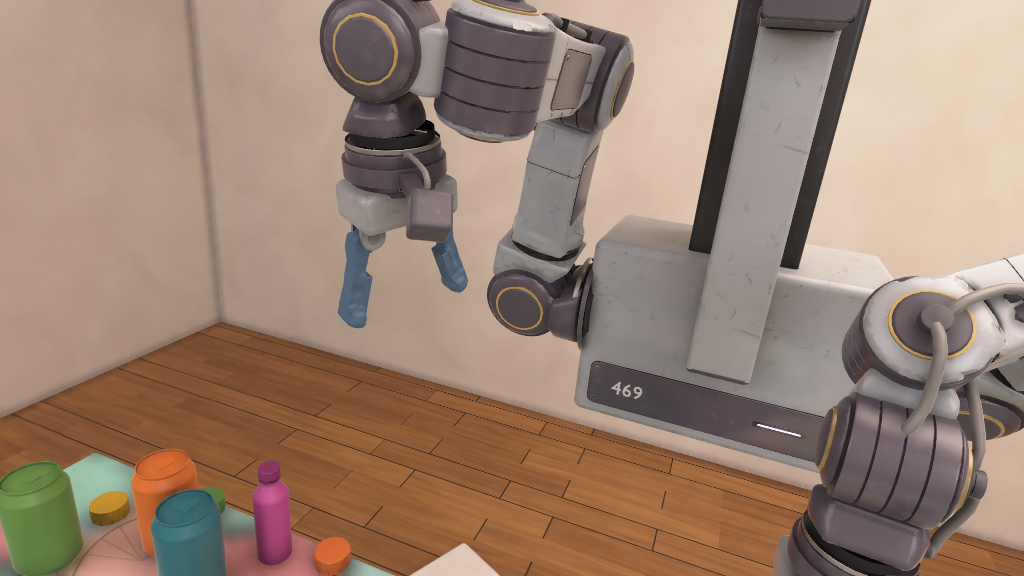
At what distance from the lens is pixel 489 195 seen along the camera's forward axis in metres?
2.214

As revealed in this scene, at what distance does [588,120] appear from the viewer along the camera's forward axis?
521 mm

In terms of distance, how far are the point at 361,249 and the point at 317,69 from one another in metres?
2.193

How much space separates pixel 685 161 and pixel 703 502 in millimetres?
1145

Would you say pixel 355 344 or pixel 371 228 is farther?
pixel 355 344

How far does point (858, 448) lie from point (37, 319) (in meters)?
2.648

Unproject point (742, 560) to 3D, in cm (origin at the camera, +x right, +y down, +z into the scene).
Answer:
(69.2, 81.8, 176.6)

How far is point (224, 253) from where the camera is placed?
2.809 m

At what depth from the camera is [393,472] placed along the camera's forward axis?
2003mm

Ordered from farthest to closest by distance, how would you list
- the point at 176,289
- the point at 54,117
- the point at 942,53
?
the point at 176,289 → the point at 54,117 → the point at 942,53

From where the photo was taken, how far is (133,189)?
93.89 inches

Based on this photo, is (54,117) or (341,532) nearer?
(341,532)

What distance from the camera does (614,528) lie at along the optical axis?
1.845m

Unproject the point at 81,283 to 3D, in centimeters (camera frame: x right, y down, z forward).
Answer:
(-165.8, -1.7, 226.6)

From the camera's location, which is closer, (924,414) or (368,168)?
(924,414)

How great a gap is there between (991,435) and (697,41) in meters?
1.551

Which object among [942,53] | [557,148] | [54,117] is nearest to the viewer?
[557,148]

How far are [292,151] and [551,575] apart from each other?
191.9cm

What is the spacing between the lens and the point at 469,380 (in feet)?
8.226

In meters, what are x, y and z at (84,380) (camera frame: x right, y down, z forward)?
(-1.712, 0.370, 2.357)

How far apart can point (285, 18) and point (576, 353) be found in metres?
1.734

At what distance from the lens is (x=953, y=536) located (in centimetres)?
194.2

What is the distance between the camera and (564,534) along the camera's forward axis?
180.3cm
